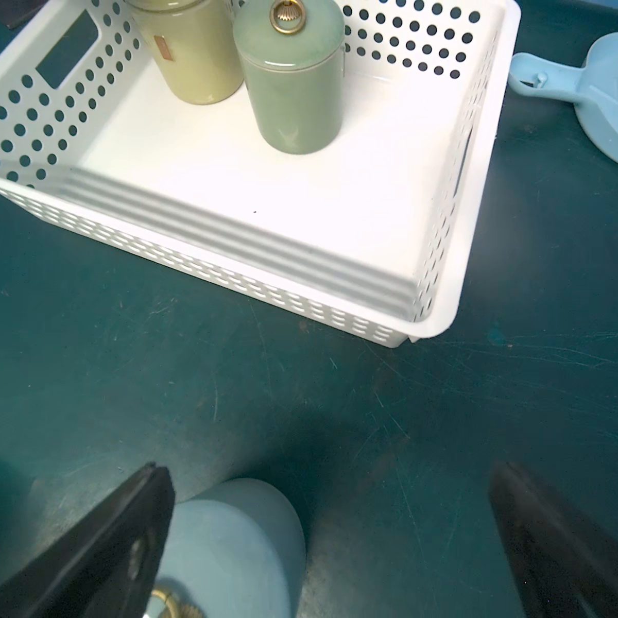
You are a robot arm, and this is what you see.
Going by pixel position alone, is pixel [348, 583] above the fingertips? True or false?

False.

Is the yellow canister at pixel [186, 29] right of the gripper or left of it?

left

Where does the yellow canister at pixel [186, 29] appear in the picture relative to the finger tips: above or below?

Above.

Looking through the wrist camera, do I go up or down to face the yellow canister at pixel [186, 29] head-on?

up

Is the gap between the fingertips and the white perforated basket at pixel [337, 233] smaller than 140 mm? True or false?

False.

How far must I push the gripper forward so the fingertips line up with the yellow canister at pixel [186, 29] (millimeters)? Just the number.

262

